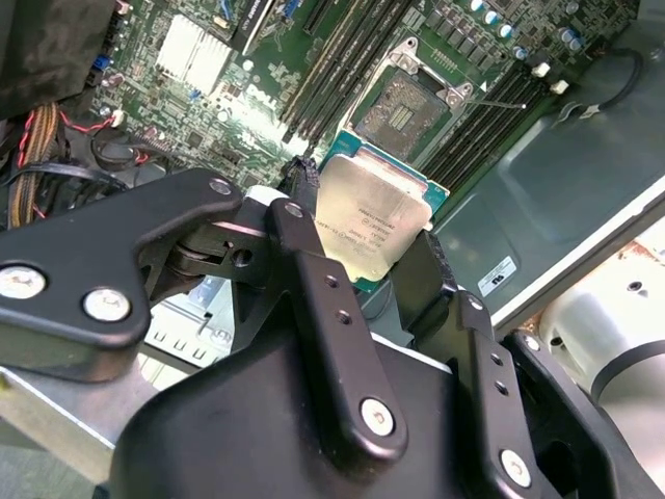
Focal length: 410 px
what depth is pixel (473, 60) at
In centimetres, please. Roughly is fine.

The depth is 30 cm.

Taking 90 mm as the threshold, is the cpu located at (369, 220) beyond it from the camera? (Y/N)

Y

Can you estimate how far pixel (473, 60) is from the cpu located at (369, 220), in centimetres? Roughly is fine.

They're about 22 cm apart.

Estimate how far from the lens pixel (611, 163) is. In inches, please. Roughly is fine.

Maybe 9 in.

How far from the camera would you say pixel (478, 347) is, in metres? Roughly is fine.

The camera is 0.10 m from pixel (478, 347).

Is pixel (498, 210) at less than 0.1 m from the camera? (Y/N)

N

